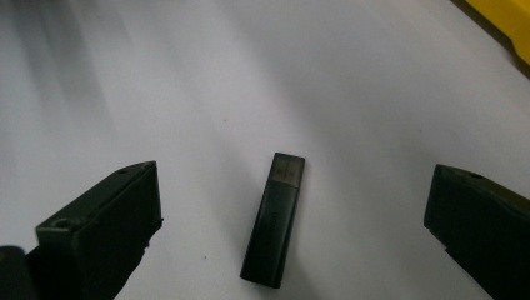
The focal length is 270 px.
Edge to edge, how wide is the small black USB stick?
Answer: 16 millimeters.
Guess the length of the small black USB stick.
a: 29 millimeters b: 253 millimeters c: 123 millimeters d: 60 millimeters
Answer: d
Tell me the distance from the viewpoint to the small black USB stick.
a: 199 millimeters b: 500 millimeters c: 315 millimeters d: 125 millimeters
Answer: d
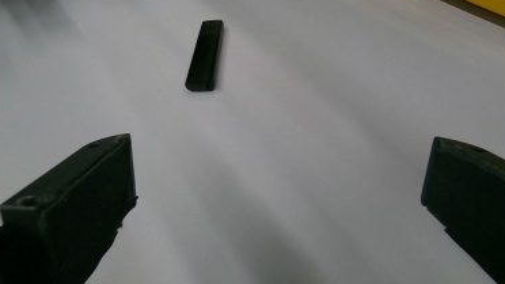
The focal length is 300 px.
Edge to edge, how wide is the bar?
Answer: 18 millimeters.
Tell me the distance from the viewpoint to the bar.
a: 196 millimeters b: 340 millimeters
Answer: a
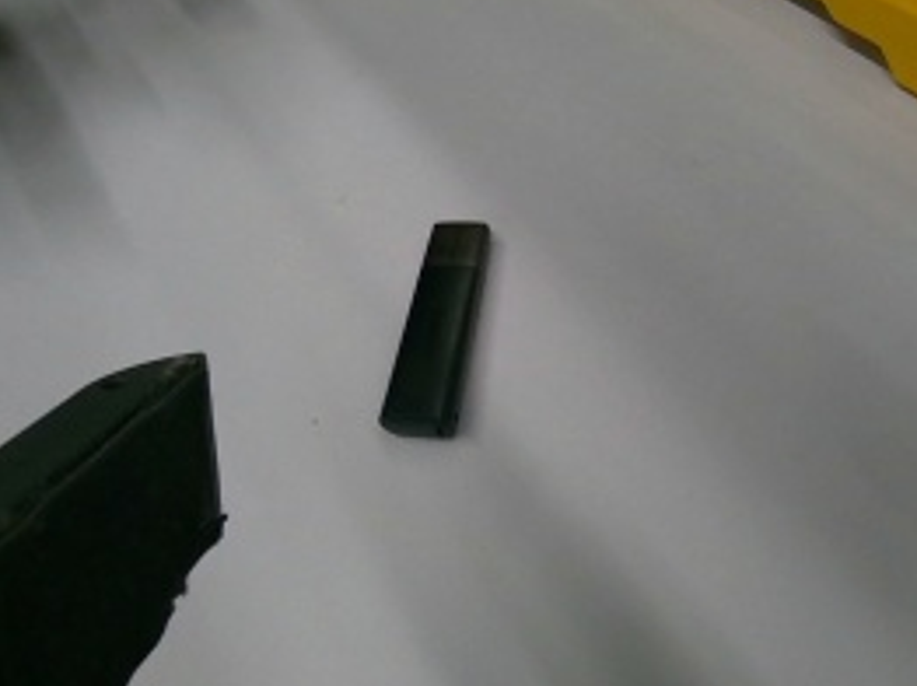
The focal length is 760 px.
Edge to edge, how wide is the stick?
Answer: 17 millimeters.
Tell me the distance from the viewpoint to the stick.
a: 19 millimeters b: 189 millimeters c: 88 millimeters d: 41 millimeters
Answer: b
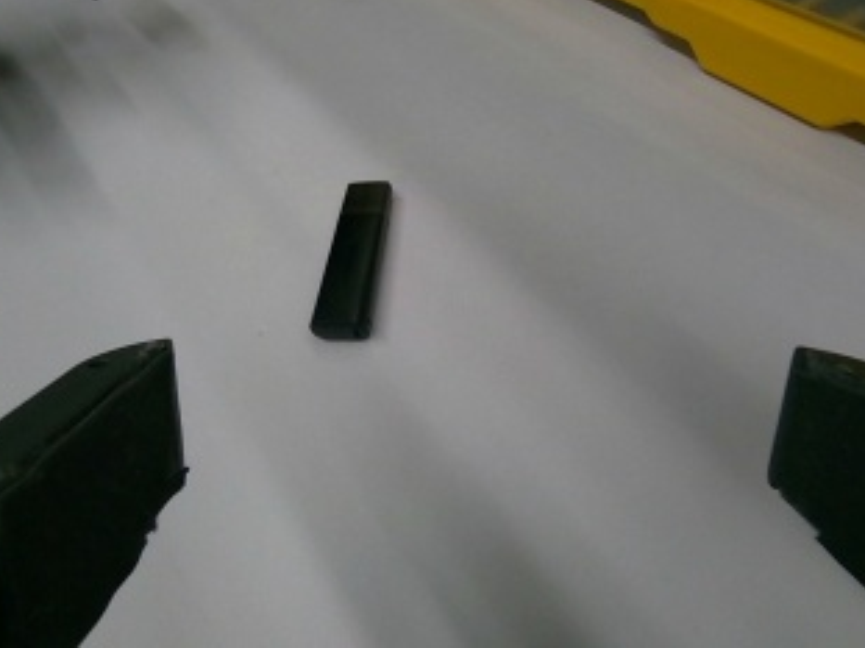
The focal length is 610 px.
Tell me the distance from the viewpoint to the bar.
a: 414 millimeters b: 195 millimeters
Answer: b
